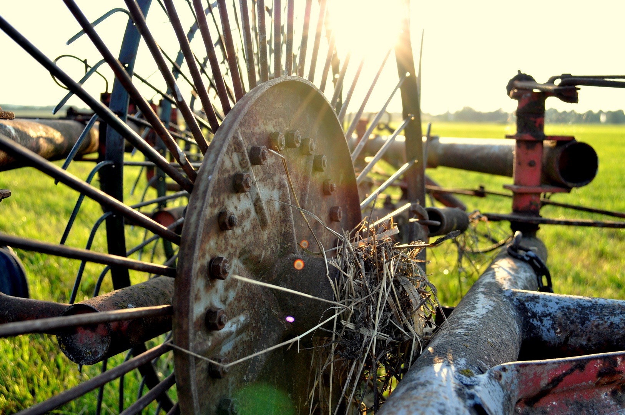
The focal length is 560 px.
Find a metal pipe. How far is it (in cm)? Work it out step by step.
Location: (122, 327)
Edges: (62, 348), (173, 293)
Span in pixels = √((173 - 62)² + (348 - 293)²) = 124 px
Physical span ≈ 18.5 cm
Distance from the camera = focal length · physical span / span in pixels = 560 · 18.5 / 124 = 83.5 cm
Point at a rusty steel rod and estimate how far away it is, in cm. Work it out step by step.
Location: (367, 97)
Edges: (347, 138), (391, 47)
Span in pixels = √((391 - 347)² + (138 - 47)²) = 101 px
Physical span ≈ 23.2 cm
Distance from the camera = focal length · physical span / span in pixels = 560 · 23.2 / 101 = 128.6 cm
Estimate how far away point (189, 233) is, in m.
0.730
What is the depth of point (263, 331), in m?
0.885
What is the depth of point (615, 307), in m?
0.974
